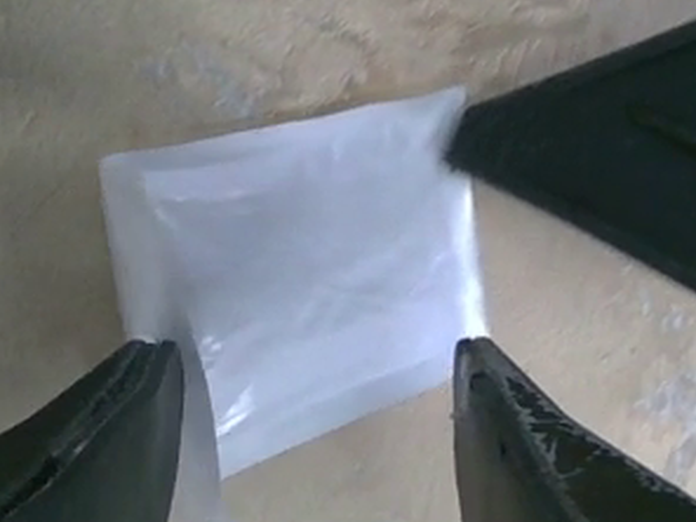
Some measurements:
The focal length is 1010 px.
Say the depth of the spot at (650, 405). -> approx. 25.8 cm
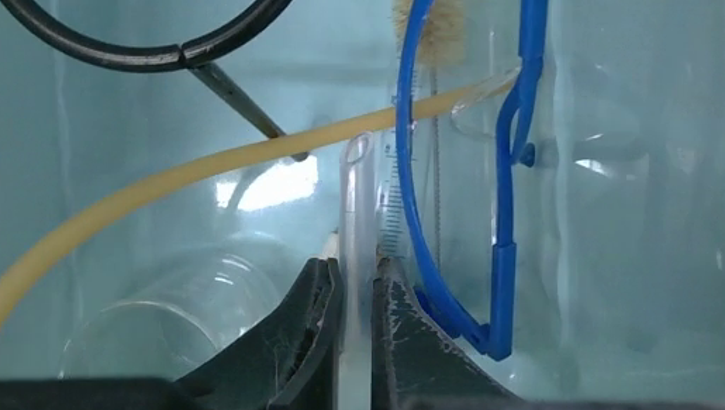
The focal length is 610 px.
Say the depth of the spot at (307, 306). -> approx. 10.8 cm
